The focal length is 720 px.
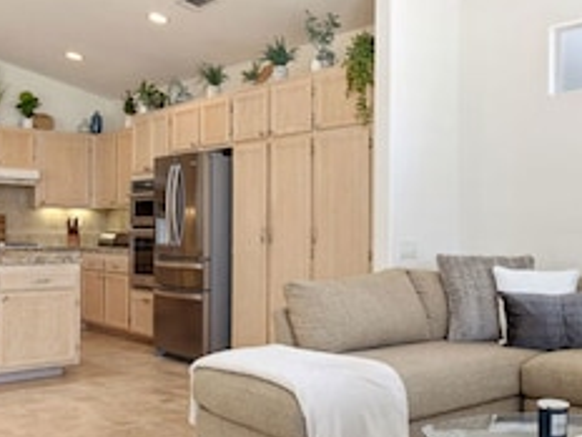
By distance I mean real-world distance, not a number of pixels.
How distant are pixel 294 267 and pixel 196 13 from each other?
226 centimetres

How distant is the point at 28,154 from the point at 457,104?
500cm

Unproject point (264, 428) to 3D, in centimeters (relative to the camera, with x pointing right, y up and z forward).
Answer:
(-9, -84, 289)

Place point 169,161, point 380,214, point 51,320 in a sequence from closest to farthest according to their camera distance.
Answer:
point 380,214, point 51,320, point 169,161

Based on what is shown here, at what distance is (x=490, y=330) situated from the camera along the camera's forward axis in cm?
396

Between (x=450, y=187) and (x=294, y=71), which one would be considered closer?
(x=450, y=187)

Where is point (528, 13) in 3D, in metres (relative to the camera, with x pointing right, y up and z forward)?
(1.60, 1.37, 4.66)

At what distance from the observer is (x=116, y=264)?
761cm

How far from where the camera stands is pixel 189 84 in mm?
7564

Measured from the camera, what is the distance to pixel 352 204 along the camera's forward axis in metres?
4.94

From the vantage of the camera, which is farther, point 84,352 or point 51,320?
point 84,352

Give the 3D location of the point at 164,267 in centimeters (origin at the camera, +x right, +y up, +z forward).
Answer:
(-107, -43, 639)

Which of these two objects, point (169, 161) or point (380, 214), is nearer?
point (380, 214)

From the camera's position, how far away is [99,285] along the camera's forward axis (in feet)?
26.0

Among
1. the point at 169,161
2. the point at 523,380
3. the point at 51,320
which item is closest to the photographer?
the point at 523,380

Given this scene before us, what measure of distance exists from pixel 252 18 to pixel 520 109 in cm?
235

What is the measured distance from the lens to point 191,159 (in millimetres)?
6138

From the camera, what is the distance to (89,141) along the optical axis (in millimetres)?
8399

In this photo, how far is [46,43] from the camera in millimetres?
7465

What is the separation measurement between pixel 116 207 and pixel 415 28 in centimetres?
471

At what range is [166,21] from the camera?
626 cm

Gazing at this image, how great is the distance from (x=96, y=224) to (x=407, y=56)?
210 inches

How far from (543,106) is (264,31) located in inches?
99.1
